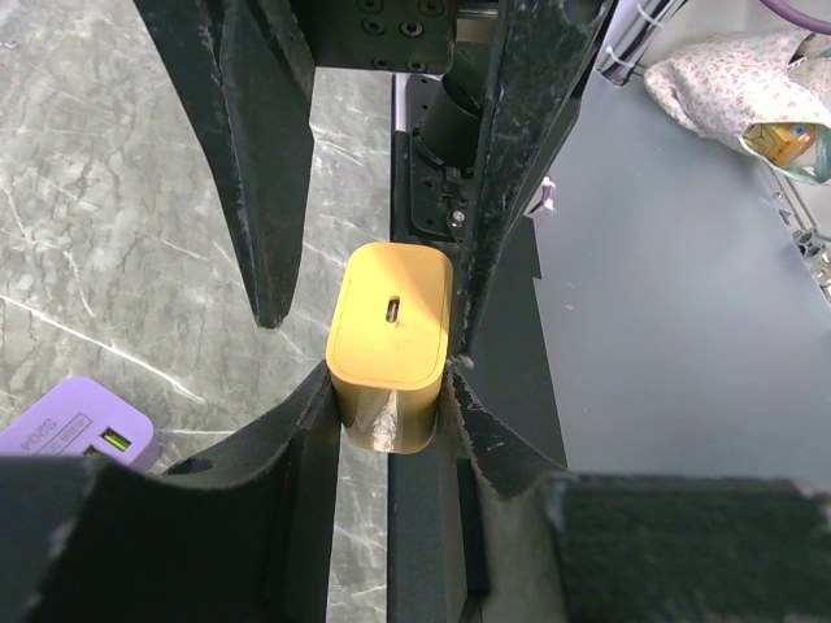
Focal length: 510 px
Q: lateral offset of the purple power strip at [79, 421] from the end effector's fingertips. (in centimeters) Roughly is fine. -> Left by 14 cm.
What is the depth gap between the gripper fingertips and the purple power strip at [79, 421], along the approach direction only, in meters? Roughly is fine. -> Approx. 0.02 m.
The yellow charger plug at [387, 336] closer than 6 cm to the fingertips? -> Yep.
